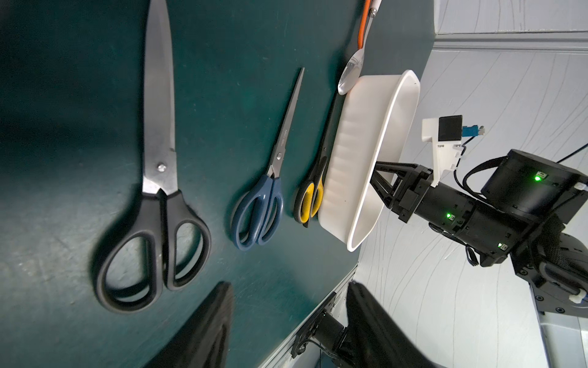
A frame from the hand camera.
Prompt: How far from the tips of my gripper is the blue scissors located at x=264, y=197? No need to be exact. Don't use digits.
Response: ten centimetres

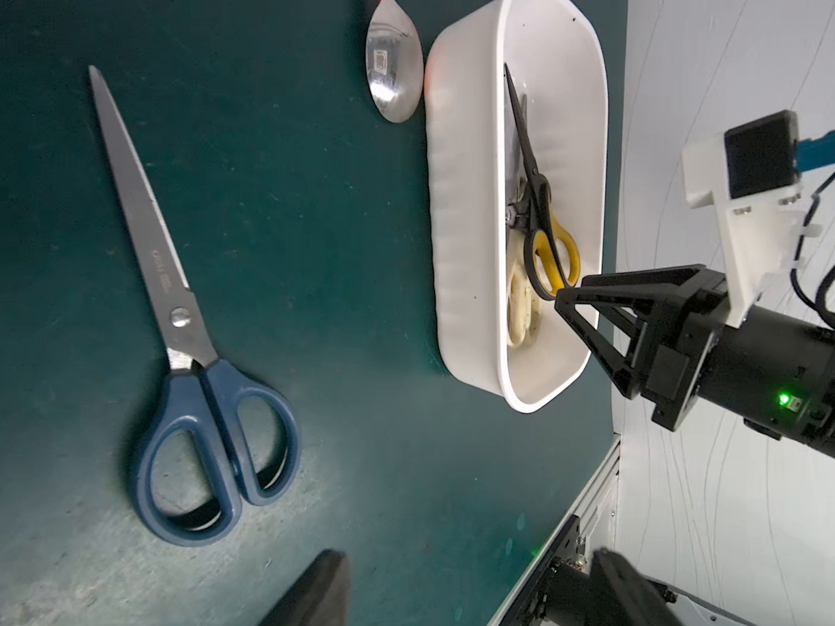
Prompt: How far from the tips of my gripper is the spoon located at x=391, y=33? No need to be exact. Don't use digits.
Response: twenty-four centimetres

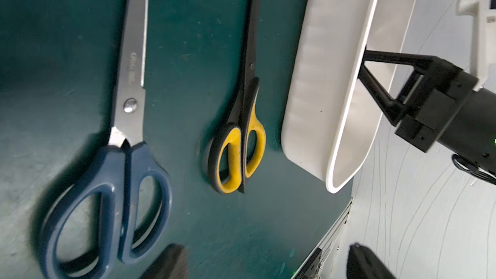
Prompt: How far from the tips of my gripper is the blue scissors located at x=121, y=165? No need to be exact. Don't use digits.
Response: eight centimetres

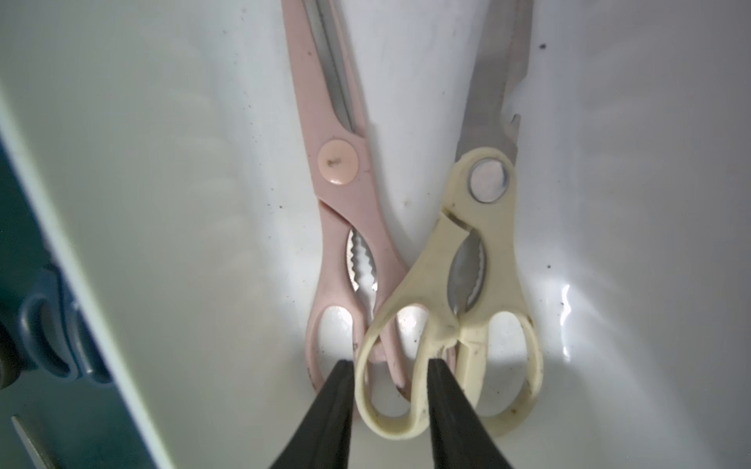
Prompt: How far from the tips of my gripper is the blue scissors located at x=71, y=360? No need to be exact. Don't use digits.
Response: twenty-one centimetres

